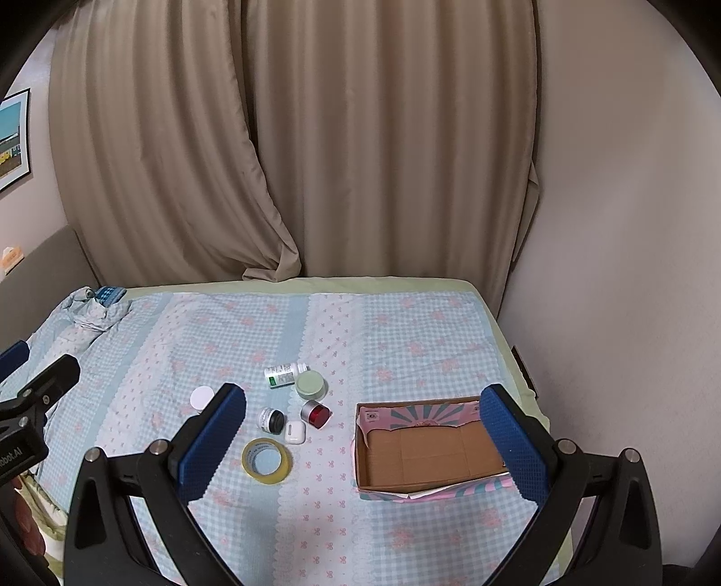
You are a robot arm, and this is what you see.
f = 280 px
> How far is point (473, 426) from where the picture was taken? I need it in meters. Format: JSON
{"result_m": 0.544}
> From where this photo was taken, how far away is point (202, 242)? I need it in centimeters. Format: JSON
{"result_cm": 100.3}
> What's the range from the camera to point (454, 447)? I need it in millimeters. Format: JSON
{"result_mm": 512}
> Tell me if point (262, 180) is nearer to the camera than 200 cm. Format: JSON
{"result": true}
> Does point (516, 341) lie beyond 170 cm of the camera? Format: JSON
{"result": false}
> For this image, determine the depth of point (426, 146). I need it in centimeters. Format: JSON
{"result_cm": 76.7}
